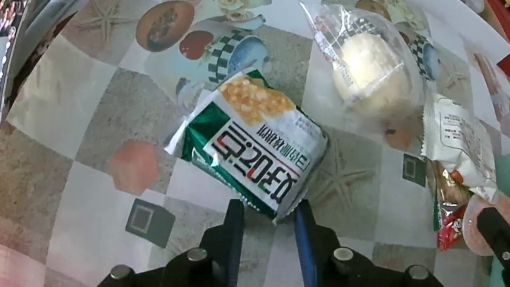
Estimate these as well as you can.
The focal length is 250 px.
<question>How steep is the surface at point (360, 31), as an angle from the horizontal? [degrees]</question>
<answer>7 deg</answer>
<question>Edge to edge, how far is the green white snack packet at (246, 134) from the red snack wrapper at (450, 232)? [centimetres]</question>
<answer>10.5 centimetres</answer>
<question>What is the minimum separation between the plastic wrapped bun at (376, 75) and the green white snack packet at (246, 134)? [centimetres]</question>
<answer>2.7 centimetres</answer>
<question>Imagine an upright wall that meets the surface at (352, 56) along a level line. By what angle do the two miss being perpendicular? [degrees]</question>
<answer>46 deg</answer>
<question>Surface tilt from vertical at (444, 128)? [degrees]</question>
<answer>60 deg</answer>
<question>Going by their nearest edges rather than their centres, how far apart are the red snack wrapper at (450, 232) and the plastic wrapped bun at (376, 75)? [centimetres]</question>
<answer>7.6 centimetres</answer>
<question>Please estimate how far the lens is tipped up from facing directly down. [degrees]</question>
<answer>20 deg</answer>
